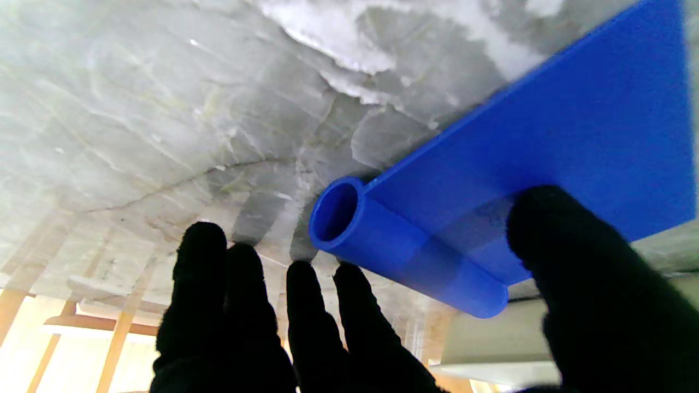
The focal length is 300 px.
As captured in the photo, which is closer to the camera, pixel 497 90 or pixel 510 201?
pixel 497 90

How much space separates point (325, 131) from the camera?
87 millimetres

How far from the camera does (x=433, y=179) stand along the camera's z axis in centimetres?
8.8

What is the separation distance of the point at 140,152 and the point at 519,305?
23.0cm

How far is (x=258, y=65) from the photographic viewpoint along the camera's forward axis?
7.1 centimetres

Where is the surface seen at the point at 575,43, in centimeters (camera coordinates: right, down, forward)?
(4.9, -3.3, 6.2)

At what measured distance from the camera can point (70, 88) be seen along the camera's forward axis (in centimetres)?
7.8

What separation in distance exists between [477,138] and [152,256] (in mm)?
184

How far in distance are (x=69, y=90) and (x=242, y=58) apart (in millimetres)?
51

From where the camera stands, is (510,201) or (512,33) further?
(510,201)

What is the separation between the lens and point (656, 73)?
2.54 inches

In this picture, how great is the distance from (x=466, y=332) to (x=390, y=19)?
0.214m

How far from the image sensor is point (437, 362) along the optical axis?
516mm

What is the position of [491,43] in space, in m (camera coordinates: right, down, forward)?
(0.032, -0.033, 0.063)

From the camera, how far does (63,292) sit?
0.254 metres

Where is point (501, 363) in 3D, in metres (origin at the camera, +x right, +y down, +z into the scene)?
(0.095, 0.099, 0.177)

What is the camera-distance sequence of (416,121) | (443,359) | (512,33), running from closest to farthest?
(512,33), (416,121), (443,359)

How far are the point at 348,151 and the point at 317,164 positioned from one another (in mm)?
12

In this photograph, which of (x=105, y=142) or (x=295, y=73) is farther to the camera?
(x=105, y=142)

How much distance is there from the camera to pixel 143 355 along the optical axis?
12.06 inches

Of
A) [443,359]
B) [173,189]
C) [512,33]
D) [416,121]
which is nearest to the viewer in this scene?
[512,33]

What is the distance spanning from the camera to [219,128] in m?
0.088

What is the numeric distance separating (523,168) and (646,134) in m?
0.030
